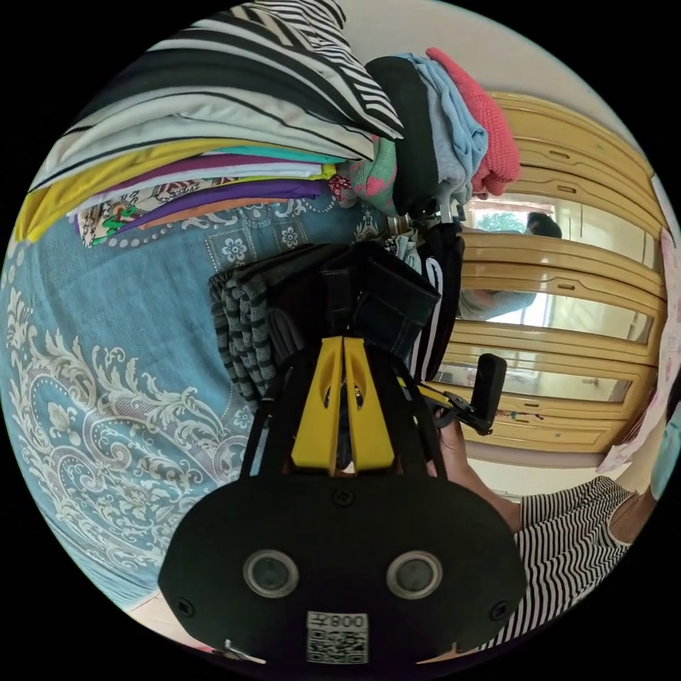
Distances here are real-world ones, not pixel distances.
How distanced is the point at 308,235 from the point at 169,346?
0.42 m

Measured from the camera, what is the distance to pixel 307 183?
311mm

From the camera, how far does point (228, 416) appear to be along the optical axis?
412mm

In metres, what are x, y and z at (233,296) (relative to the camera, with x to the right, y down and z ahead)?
(-0.174, -0.080, 0.278)

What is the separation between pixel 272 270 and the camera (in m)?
0.31

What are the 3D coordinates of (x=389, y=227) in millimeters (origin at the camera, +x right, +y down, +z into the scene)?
(185, -488, 715)

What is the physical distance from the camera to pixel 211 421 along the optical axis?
37.8 cm

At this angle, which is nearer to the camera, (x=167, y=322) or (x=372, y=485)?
(x=372, y=485)

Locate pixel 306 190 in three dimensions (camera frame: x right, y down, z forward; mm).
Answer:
(-76, -314, 322)

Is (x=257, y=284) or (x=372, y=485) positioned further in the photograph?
(x=257, y=284)

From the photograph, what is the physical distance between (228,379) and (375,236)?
68.0 cm

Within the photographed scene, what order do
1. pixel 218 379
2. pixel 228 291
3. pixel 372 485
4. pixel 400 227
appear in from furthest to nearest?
pixel 400 227, pixel 218 379, pixel 228 291, pixel 372 485

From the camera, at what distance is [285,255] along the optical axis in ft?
1.26

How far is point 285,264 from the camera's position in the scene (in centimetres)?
33.2

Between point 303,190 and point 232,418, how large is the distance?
52.8 cm

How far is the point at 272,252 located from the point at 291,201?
0.15m

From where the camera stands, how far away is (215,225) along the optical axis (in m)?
0.30

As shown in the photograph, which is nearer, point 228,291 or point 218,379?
point 228,291

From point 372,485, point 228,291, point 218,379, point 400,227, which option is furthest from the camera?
point 400,227

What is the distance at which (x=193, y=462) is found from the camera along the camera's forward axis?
0.34 meters

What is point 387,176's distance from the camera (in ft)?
1.17

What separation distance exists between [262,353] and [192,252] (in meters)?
0.24

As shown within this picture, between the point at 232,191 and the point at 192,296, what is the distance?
203 mm
